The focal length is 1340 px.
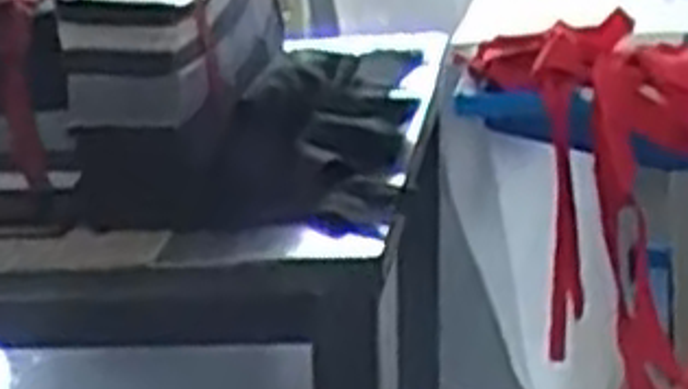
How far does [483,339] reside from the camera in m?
1.325

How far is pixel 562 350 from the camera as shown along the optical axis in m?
1.204

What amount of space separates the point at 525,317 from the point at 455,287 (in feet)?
0.323

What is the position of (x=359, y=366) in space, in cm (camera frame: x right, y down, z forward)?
(1.1, 12.3, 97.3)

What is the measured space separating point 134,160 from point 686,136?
1.470 ft

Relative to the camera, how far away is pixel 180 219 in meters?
1.065

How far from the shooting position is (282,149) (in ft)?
3.585

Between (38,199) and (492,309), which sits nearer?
(38,199)

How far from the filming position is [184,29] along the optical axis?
102.6cm

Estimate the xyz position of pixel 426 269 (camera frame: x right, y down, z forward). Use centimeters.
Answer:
(8.5, 7.7, 137.7)

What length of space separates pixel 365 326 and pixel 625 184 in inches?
11.63

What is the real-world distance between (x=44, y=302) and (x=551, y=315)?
1.497ft

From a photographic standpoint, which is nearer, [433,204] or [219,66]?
[219,66]

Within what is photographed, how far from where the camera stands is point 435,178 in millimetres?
1314

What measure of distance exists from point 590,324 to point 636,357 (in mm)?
48

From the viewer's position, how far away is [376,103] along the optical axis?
117.6 cm

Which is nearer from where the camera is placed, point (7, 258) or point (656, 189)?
point (7, 258)

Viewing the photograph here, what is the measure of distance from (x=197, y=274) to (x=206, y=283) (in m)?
0.010

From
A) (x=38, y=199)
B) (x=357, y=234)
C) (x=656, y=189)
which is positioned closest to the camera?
(x=357, y=234)

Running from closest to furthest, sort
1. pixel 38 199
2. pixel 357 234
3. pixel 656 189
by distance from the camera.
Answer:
pixel 357 234 < pixel 38 199 < pixel 656 189

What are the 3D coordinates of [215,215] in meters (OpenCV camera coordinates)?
(-0.099, 0.016, 1.052)

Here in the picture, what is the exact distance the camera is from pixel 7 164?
1.082 meters

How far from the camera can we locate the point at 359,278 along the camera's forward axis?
0.962 metres
